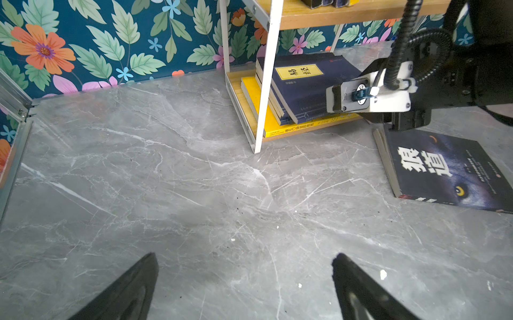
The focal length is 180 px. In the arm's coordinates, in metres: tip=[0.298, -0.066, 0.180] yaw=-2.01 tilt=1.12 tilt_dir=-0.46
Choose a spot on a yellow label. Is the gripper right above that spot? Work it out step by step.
Yellow label: pixel (307, 70)
Going straight down, the gripper lands at: (242, 288)
Offset right in the picture ≈ 0.114 m
Offset up in the picture ≈ 0.314 m
Picture right, in the arm's axes = (cos(yaw), sin(yaw)) = (cos(-2.01), sin(-2.01)) = (-0.425, -0.905)
Picture up, in the arm's axes = (-sin(yaw), cos(yaw)) = (0.905, -0.425)
Move = offset right × picture right + offset up × picture up = 0.114 × (-0.425, -0.905) + 0.314 × (0.905, -0.425) = (0.236, -0.237) m
Goal = tip + move = (0.298, -0.066) + (0.236, -0.237) = (0.534, -0.303) m
Length of the move = √(0.236² + (-0.237)²) = 0.334 m
Lined up (within 0.02 m)? 0.334 ≥ 0.02, so no
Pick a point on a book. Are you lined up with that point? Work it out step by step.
Book: pixel (439, 168)
Going straight down, the gripper lands at: (242, 288)
Offset right in the picture ≈ 0.369 m
Offset up in the picture ≈ 0.178 m
Picture right, in the arm's axes = (cos(yaw), sin(yaw)) = (cos(-2.01), sin(-2.01)) = (-0.425, -0.905)
Picture up, in the arm's axes = (-sin(yaw), cos(yaw)) = (0.905, -0.425)
Move = offset right × picture right + offset up × picture up = 0.369 × (-0.425, -0.905) + 0.178 × (0.905, -0.425) = (0.004, -0.410) m
Goal = tip + move = (0.298, -0.066) + (0.004, -0.410) = (0.302, -0.476) m
Length of the move = √(0.004² + (-0.410)²) = 0.410 m
Lined up (within 0.02 m)? 0.410 ≥ 0.02, so no
